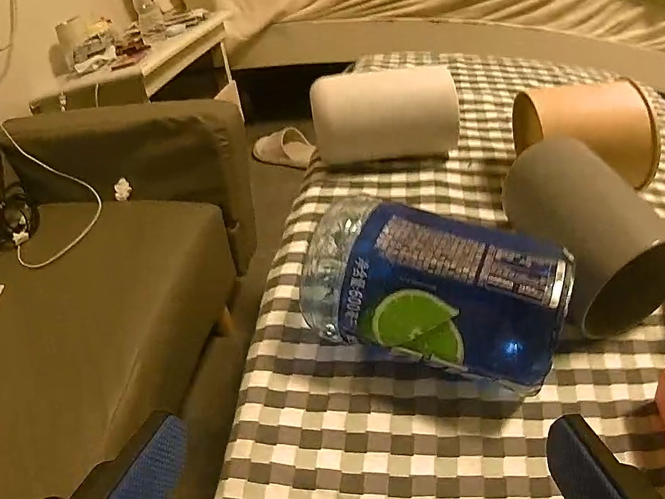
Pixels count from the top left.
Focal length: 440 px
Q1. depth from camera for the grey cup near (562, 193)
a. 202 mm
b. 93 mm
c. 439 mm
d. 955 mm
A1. a

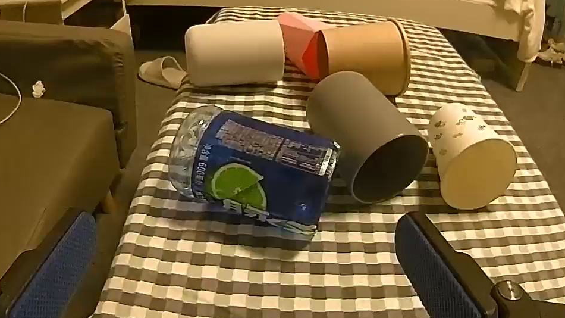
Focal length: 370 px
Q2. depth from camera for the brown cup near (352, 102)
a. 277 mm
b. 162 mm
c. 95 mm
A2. a

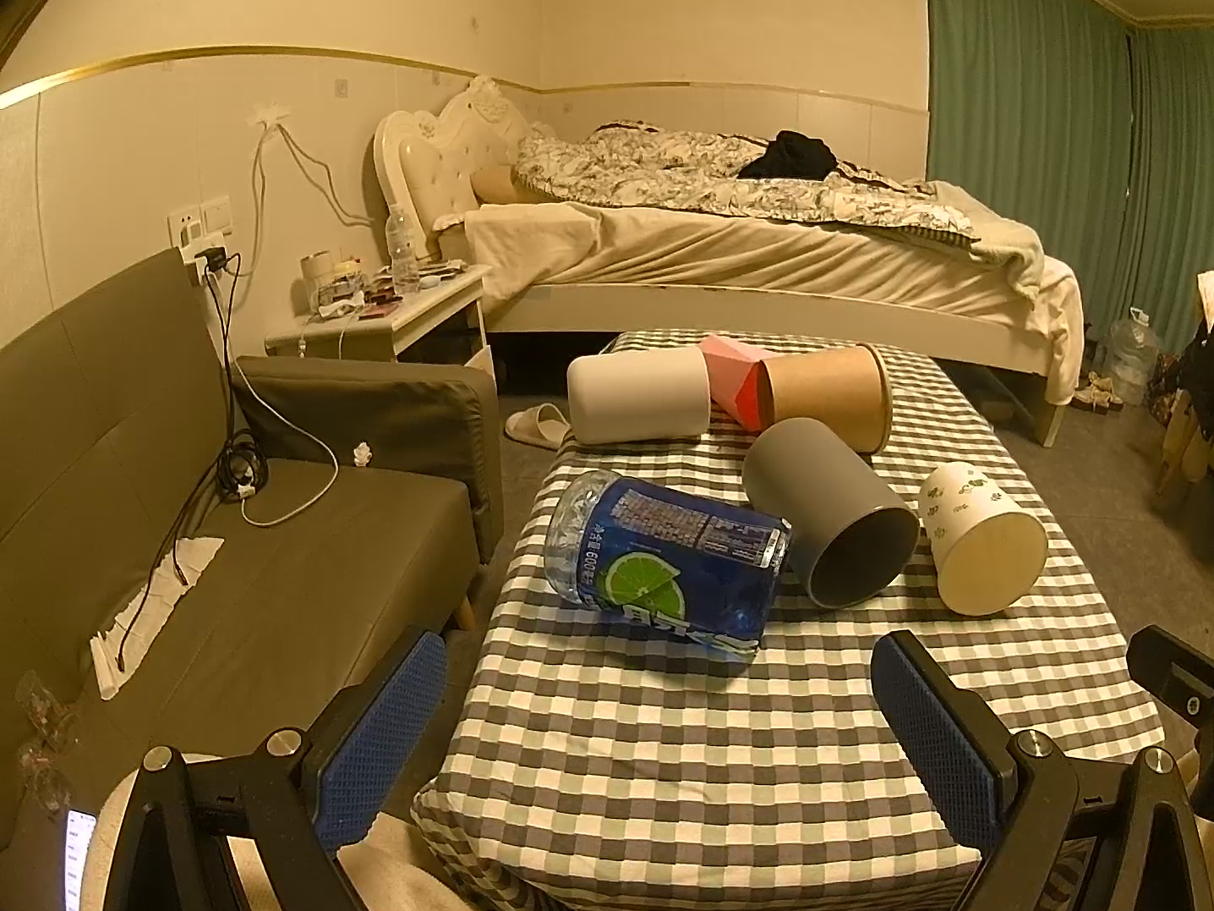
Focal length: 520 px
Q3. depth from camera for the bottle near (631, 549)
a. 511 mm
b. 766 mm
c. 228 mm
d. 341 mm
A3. c

